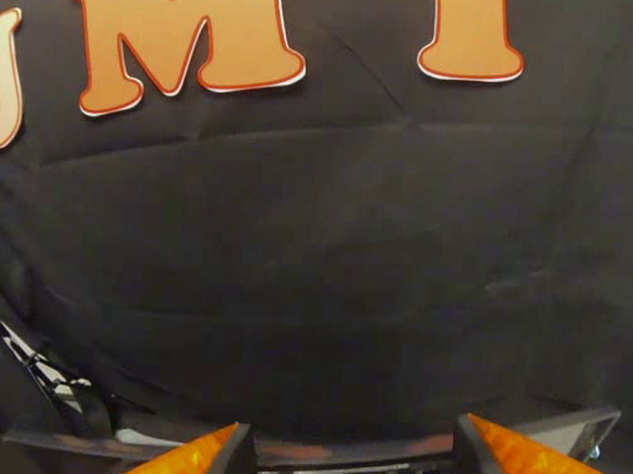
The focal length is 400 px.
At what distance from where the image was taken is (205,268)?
76.5cm

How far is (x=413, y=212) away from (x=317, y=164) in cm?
19.4

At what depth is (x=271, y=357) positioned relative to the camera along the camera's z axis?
2.891 feet

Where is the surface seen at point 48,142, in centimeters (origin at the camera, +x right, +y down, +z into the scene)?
(-51.6, -21.3, 61.9)

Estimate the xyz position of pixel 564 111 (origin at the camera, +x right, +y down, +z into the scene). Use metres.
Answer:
(0.432, -0.266, 0.583)

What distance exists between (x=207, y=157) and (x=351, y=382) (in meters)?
0.663

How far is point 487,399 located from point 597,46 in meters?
1.004

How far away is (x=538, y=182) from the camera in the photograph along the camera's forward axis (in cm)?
65.2

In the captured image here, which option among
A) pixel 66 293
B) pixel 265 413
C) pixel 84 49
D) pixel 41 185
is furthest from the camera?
pixel 265 413

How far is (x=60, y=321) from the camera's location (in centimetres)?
90.5

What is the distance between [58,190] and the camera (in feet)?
2.212

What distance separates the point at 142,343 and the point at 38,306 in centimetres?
34.4

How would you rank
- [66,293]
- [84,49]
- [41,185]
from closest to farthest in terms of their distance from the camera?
1. [84,49]
2. [41,185]
3. [66,293]

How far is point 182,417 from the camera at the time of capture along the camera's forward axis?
43.04 inches

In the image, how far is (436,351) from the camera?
33.34 inches

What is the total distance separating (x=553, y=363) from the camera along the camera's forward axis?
2.791ft

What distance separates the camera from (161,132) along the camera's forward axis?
2.039ft

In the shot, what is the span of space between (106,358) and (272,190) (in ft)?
2.497

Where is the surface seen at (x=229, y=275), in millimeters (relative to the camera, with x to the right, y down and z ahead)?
(-172, 83, 772)

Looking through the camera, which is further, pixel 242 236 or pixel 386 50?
pixel 242 236

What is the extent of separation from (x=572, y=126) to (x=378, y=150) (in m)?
0.366

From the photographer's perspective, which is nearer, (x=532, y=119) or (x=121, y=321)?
(x=532, y=119)
